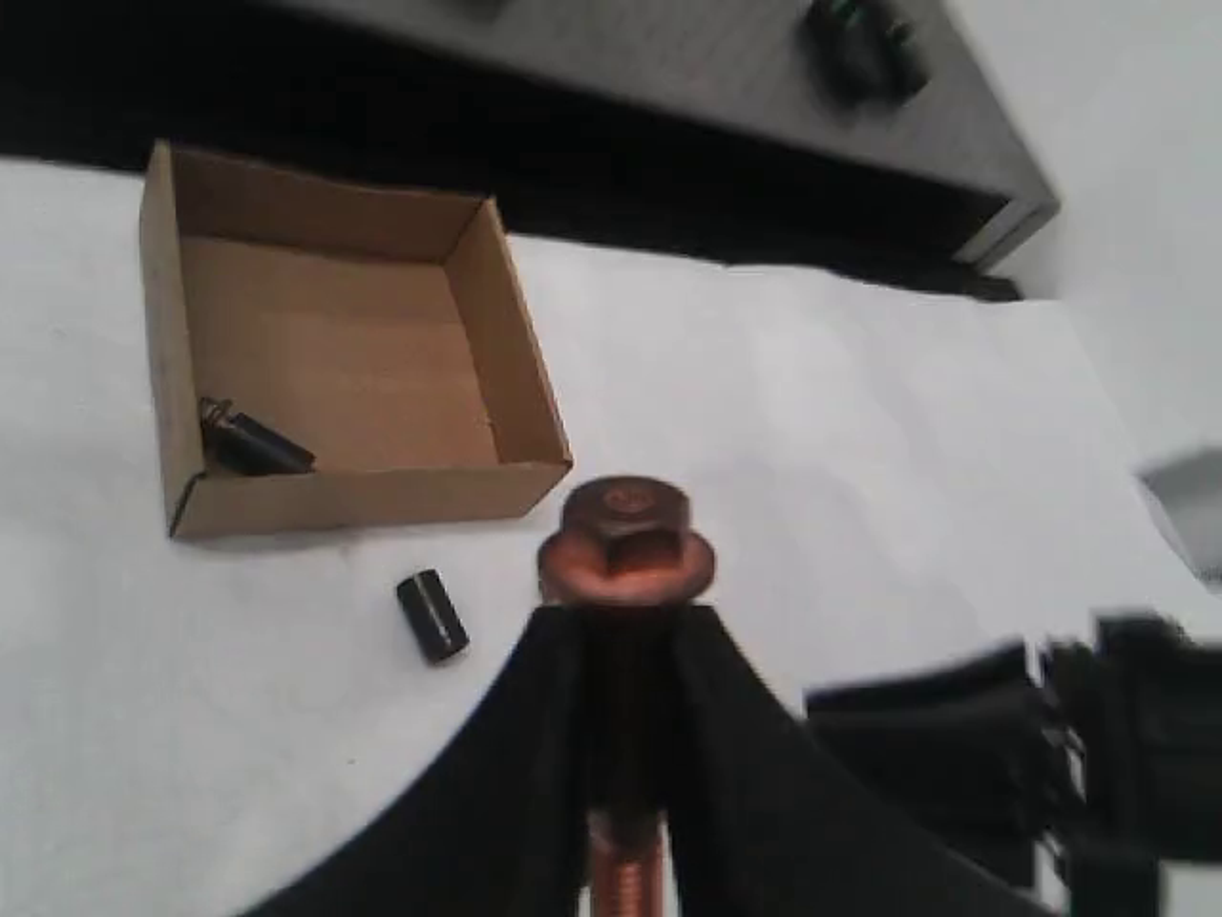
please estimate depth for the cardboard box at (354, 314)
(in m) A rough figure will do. Around 0.44 m.
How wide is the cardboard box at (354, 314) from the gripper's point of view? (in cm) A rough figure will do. Around 16 cm.
